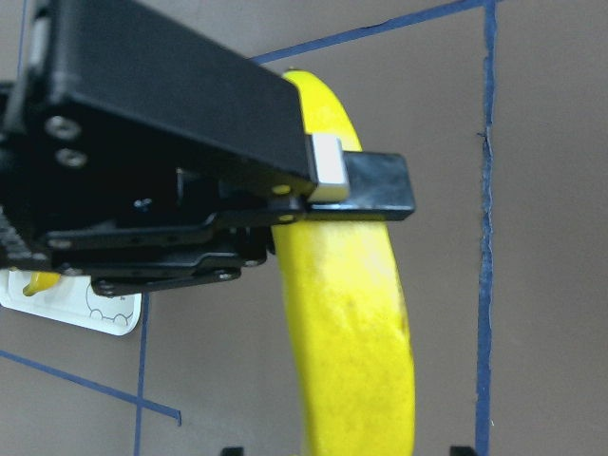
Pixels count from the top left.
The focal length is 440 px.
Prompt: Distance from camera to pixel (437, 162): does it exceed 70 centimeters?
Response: no

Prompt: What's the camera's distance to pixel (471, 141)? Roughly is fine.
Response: 35 centimeters

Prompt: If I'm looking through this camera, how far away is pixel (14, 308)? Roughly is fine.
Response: 71 centimeters

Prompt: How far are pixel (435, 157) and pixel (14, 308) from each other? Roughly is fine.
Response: 70 centimeters

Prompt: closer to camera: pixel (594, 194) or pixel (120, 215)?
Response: pixel (120, 215)

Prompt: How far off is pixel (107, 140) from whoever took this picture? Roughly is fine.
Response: 9 centimeters

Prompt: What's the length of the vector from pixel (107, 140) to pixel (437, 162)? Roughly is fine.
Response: 31 centimeters

